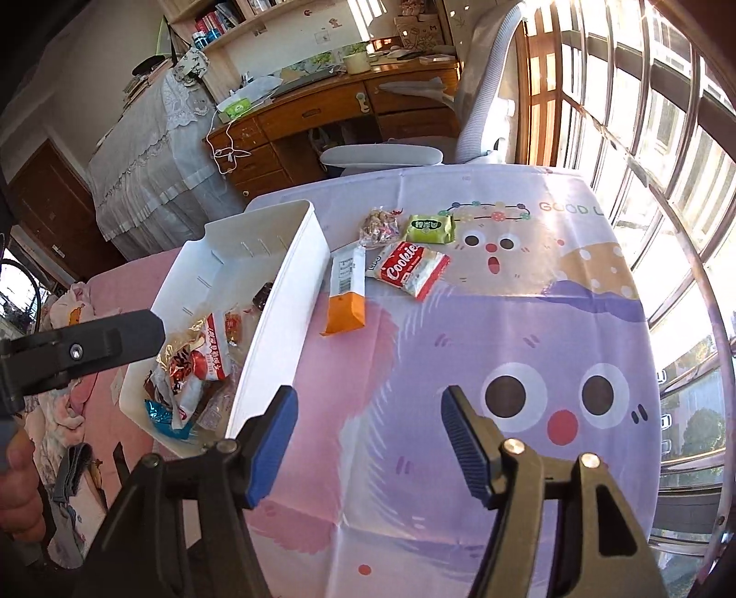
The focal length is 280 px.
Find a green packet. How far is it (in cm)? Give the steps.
Pixel: (431, 229)
Edge pixels: (406, 227), (454, 229)
Apparent span = sqrt((454 - 406)^2 + (229 - 227)^2) = 48 px
Physical span: about 5.9 cm
Distance = focal length * physical span / apparent span = 280 * 5.9 / 48 = 34.4 cm
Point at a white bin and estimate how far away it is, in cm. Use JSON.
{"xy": [276, 322], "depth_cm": 26.0}
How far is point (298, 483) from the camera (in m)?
0.241
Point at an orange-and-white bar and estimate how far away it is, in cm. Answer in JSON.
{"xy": [347, 290], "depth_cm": 30.5}
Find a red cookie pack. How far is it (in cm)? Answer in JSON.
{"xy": [412, 269], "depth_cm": 30.8}
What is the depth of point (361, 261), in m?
0.332
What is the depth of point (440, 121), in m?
0.839
